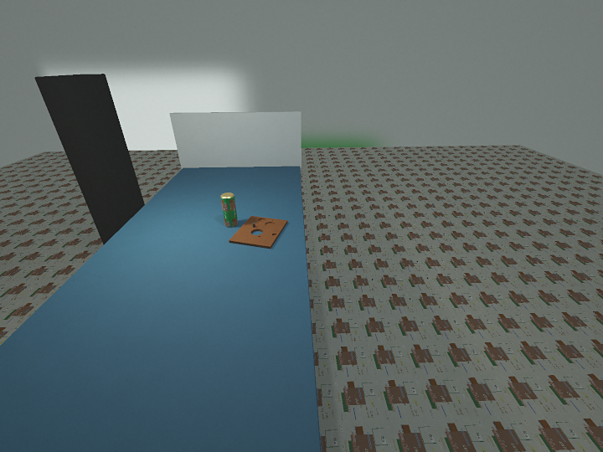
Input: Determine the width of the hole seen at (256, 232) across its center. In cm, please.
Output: 4.7 cm.
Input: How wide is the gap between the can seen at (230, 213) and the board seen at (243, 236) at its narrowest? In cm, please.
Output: 2.9 cm.
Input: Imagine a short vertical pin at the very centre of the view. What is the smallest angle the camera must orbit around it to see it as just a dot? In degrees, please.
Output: 60°.
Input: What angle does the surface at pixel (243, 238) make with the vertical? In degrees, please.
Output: 89°.
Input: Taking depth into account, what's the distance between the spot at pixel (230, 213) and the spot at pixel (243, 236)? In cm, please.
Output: 11.7 cm.
